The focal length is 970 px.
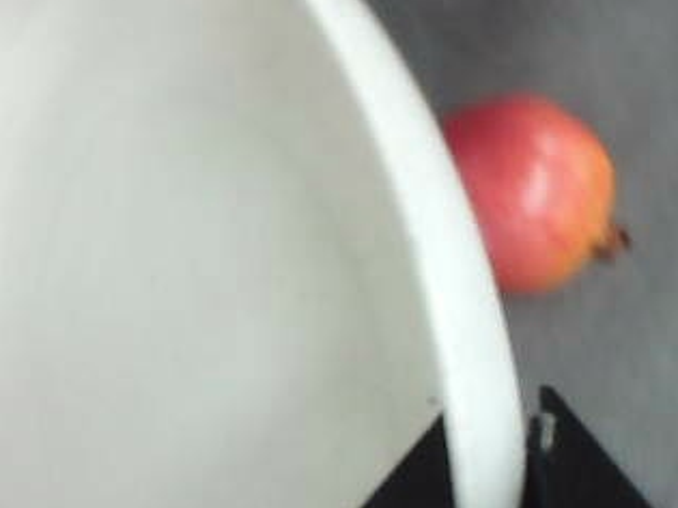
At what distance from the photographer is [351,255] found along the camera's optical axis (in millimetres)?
148

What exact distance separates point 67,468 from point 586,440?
0.142m

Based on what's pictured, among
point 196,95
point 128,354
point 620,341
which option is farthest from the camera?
point 620,341

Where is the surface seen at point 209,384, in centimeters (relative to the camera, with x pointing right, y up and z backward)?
(-2.2, -2.2, -17.6)

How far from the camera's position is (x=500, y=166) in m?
0.360

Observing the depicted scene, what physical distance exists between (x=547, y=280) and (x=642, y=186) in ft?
0.259

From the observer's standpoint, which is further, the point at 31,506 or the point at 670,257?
the point at 670,257

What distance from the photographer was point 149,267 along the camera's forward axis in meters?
0.189

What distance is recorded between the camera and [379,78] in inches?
3.73

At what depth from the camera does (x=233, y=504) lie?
0.562 feet

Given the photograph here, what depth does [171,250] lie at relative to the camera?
0.183 meters

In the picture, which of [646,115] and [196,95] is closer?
[196,95]

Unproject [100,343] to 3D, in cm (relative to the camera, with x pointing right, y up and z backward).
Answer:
(-4.5, -1.7, -20.3)

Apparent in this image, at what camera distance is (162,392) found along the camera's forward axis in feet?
0.616

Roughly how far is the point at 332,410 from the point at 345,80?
0.234 ft

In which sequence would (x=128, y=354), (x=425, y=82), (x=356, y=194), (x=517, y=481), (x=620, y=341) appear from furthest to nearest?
(x=425, y=82)
(x=620, y=341)
(x=128, y=354)
(x=356, y=194)
(x=517, y=481)

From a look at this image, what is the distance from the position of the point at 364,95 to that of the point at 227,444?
0.095 metres

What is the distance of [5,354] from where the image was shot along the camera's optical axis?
0.225 meters

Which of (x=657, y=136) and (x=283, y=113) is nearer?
(x=283, y=113)

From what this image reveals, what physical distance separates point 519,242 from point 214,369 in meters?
0.207

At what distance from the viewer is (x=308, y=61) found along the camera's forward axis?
0.142m

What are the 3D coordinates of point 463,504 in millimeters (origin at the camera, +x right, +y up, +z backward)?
(11, -22, -85)
